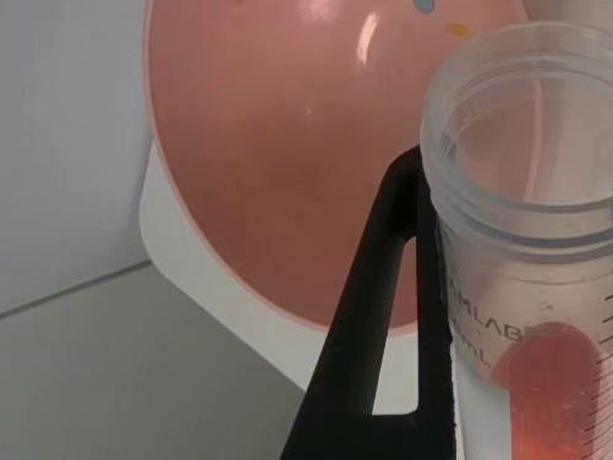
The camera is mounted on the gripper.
Distance of point [581, 286] from the lens?
A) 203 millimeters
B) 141 millimeters
C) 293 millimeters
D) 98 millimeters
D) 98 millimeters
Who's farther from the camera here, point [231, 345] or point [344, 269]?
A) point [344, 269]
B) point [231, 345]
B) point [231, 345]
Tell me the distance from the camera to point [163, 153].
A) 585 millimeters
B) 1182 millimeters
C) 290 millimeters
D) 144 millimeters
C) 290 millimeters
Is point [113, 212] more remote from the camera than point [496, 310]?
A) Yes
B) No
A) Yes
Estimate the distance from the camera to point [91, 108].
A) 1435 millimeters
B) 375 millimeters
C) 734 millimeters
D) 192 millimeters
B) 375 millimeters
In three-dimensional space, how far apart are point [581, 286] and point [496, 310]? In millimeters, please.
13 millimeters.
What is the Euclidean distance between point [91, 108] and point [113, 212]?
A) 146 millimeters
B) 66 millimeters
C) 44 millimeters
D) 98 millimeters
B) 66 millimeters
